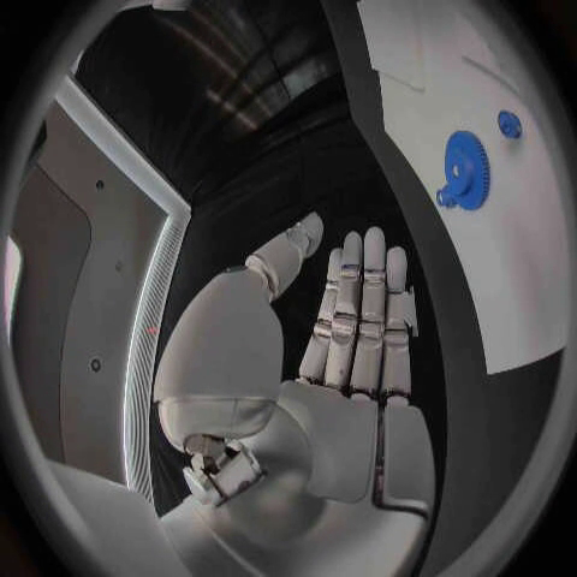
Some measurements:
Operator: How far does point (235, 219) lie from the point of view of this shot in inches?
Robot: 37 inches.
Operator: Q: distance between point (215, 136) and point (171, 292) in inches?
Robot: 40 inches.
Operator: Which is nearer in depth, point (233, 123) or point (247, 144)?
Robot: Point (233, 123).
Operator: Measure point (233, 123) to point (339, 180), straight line. Report lengths in inches.
Robot: 32 inches.
Operator: Checking: how far is point (171, 292) from my camera right now in inches?
Robot: 43 inches.
